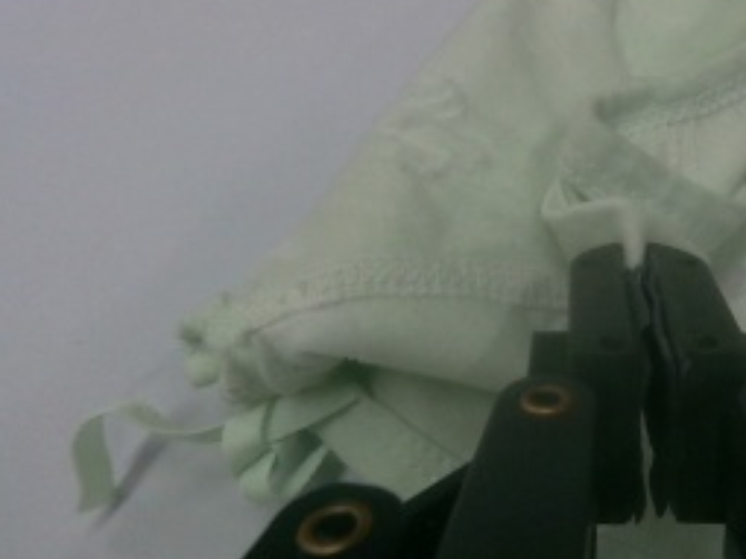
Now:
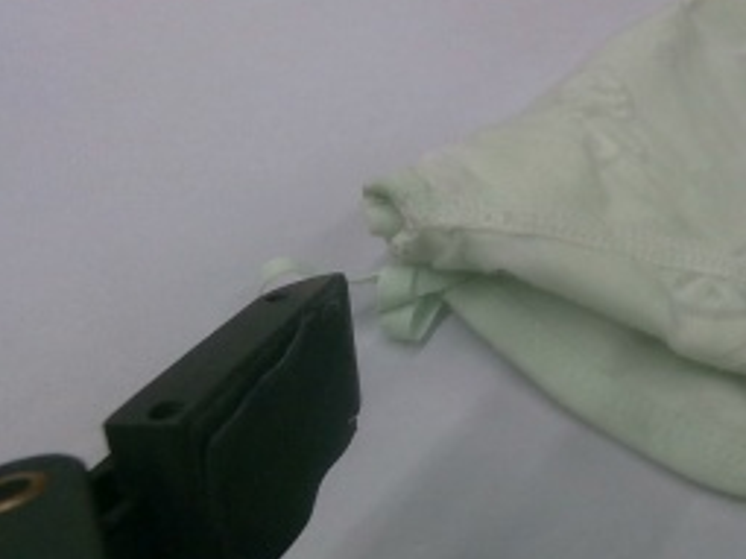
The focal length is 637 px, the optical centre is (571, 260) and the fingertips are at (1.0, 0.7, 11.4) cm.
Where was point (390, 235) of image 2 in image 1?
[217, 380]
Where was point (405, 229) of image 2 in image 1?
[219, 364]
